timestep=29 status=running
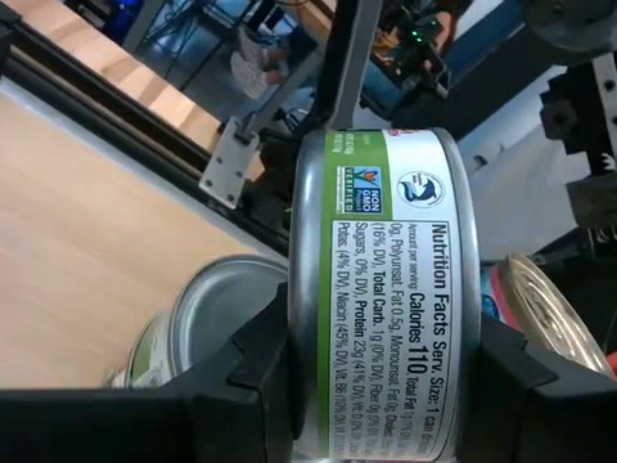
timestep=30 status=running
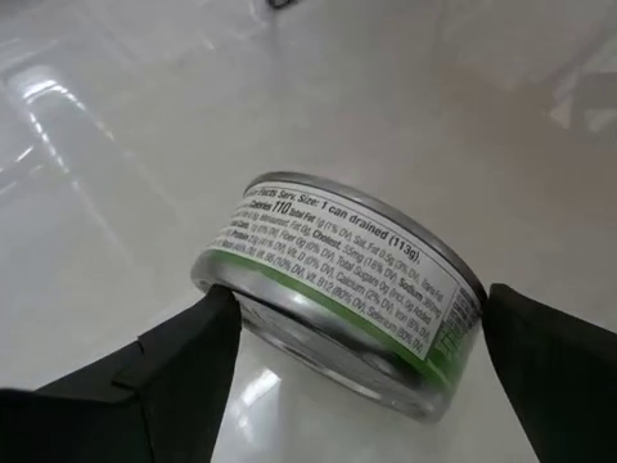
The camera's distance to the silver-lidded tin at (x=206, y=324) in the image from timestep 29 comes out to 128mm.
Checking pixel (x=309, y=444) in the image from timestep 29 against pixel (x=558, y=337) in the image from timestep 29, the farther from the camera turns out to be pixel (x=558, y=337) in the image from timestep 29.
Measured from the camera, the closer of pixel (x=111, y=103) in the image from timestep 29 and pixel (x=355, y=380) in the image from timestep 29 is pixel (x=355, y=380) in the image from timestep 29.
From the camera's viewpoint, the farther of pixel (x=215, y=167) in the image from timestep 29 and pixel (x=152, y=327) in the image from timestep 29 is pixel (x=215, y=167) in the image from timestep 29.
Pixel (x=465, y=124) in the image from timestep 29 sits 3625mm from the camera.
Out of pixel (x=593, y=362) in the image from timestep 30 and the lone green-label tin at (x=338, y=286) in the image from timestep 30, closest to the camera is pixel (x=593, y=362) in the image from timestep 30.
